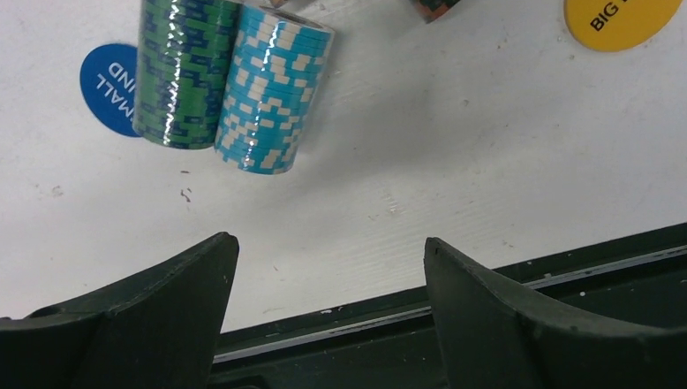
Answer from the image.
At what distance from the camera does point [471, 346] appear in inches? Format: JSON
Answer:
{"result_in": 3.7}
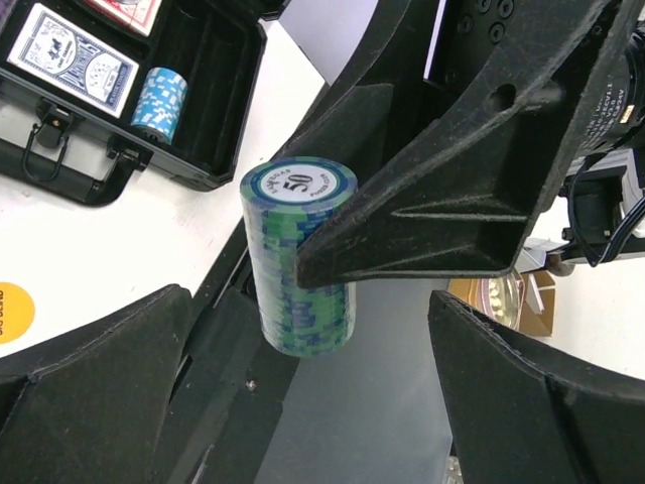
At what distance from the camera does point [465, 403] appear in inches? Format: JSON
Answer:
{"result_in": 4.2}
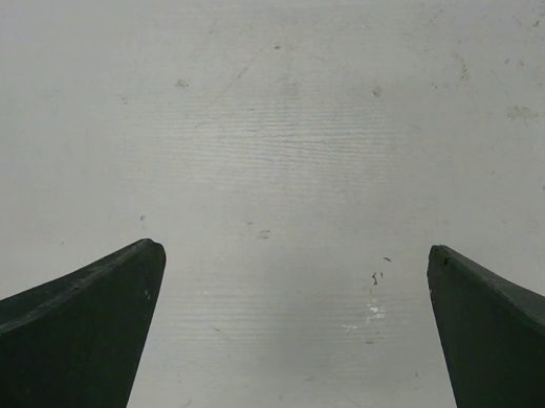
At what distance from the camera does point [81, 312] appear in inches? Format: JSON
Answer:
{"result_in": 4.0}
